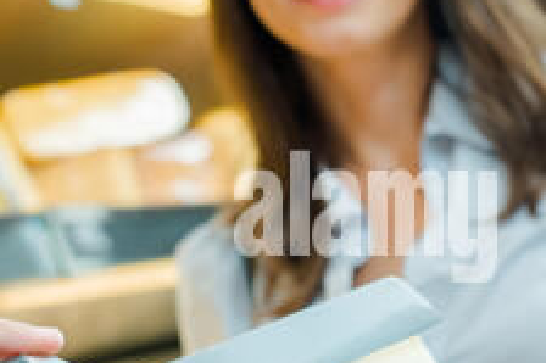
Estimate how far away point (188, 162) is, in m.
1.00
